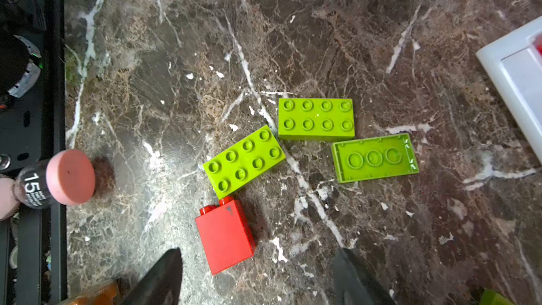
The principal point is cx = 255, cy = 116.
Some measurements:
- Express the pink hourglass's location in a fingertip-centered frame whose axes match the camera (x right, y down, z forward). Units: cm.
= (-18.4, -0.3, 8.5)
